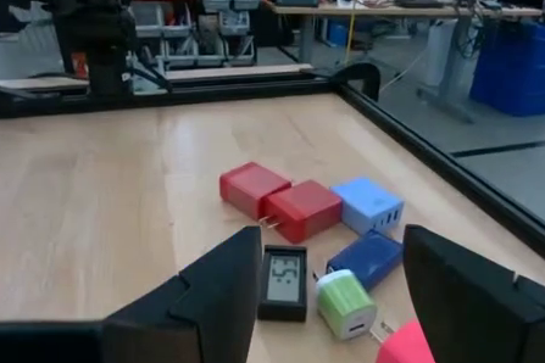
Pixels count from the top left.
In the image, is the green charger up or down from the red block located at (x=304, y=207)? down
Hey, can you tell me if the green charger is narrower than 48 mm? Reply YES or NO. YES
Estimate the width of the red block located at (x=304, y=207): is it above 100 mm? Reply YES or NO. NO
